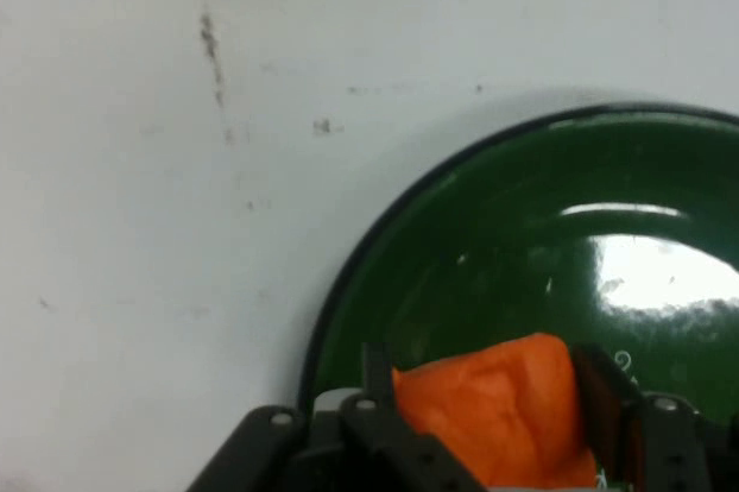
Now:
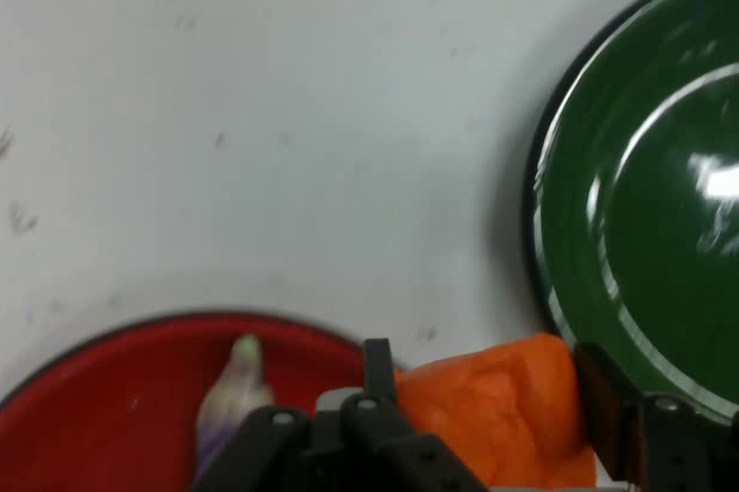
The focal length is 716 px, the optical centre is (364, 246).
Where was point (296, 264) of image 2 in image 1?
[41, 474]
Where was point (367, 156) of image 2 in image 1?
[140, 337]
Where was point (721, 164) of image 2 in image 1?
hidden
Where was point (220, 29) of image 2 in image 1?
out of view
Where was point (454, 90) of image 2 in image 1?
[248, 260]
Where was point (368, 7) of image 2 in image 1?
[154, 158]
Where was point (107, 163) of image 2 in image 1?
out of view
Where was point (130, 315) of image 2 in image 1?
out of view
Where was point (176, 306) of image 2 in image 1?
out of view
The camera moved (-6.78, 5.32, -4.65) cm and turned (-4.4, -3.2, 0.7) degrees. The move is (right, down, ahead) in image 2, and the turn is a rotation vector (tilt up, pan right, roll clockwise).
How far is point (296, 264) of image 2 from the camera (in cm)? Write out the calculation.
Match in image 1: (41, 474)
Lens distortion: small
With the camera's turn undone = (41, 474) rotated by (4.4, 3.2, -0.7) degrees = (96, 414)
Parallax in x = 96 − 296 = -200 px
Pixels from centre = 96 − 364 = -268 px
Depth = (focal length × move right − pixels from centre × move ahead) / parallax = (716 × (-6.78) − (-268) × (-4.65)) / (-200) = (-4854.48 − 1246.2) / (-200) = -6100.68 / (-200) = 30.5 cm
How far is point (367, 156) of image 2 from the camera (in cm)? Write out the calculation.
Match in image 1: (140, 337)
Lens distortion: small
With the camera's turn undone = (140, 337) rotated by (4.4, 3.2, -0.7) degrees = (185, 283)
Parallax in x = 185 − 367 = -182 px
Pixels from centre = 185 − 364 = -179 px
Depth = (focal length × move right − pixels from centre × move ahead) / parallax = (716 × (-6.78) − (-179) × (-4.65)) / (-182) = (-4854.48 − 832.35) / (-182) = -5686.83 / (-182) = 31.2 cm
